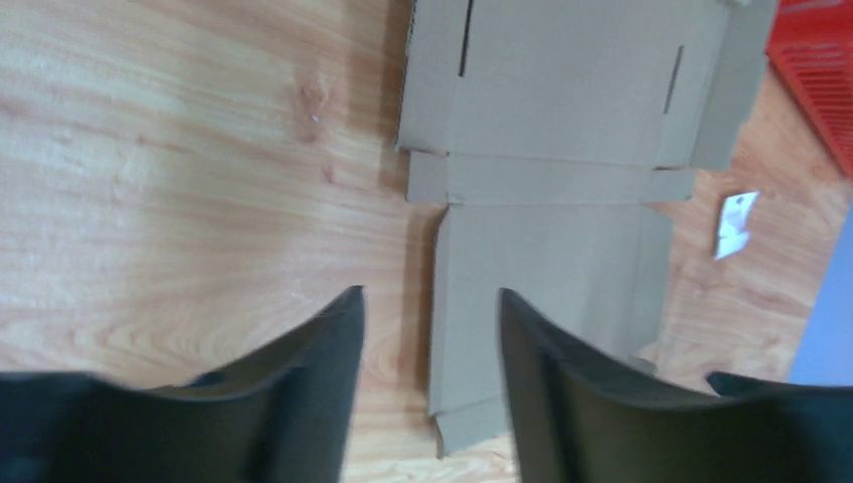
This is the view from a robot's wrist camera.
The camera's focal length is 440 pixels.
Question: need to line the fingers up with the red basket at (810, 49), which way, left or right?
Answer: right

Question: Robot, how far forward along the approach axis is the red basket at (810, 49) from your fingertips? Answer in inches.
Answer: 10.8 in

